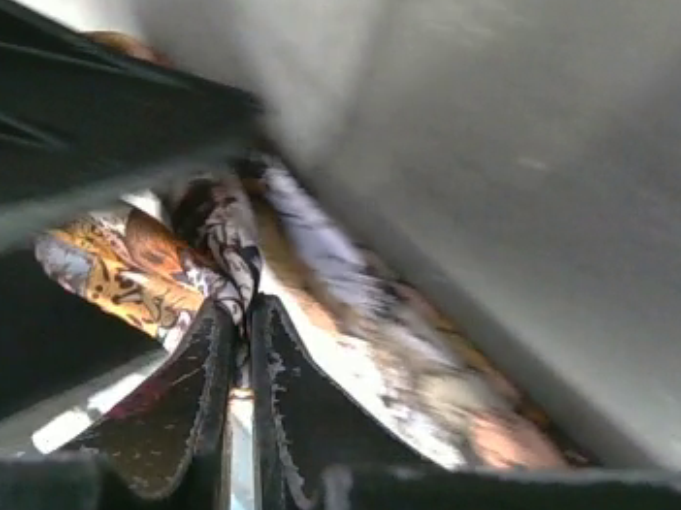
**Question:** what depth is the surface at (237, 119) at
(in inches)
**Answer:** 5.3

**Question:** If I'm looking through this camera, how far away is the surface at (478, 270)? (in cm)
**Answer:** 11.7

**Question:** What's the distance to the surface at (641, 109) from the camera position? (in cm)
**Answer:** 7.7

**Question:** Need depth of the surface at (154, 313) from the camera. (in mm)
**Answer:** 143

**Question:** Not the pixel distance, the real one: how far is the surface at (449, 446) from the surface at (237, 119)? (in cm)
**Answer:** 6.7

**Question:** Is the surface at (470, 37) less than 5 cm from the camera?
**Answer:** nope

